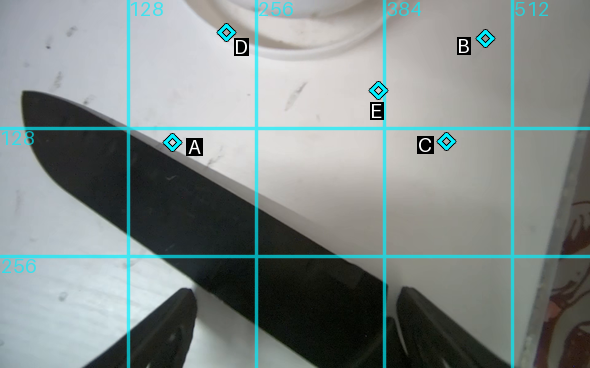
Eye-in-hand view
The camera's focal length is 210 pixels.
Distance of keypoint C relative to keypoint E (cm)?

About 4.0 cm

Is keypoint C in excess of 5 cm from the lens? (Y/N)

Y

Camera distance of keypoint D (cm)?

About 9.9 cm

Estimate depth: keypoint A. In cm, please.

About 10.2 cm

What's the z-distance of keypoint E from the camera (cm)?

About 10.1 cm

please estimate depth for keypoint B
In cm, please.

About 10.2 cm

